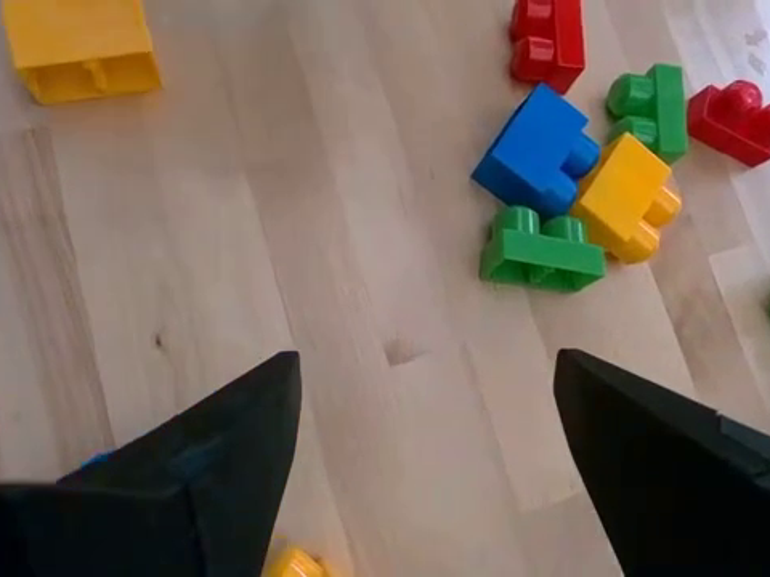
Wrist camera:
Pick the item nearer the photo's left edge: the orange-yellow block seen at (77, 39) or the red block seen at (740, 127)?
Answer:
The orange-yellow block.
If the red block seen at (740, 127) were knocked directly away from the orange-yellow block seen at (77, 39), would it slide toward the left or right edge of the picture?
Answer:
Right.
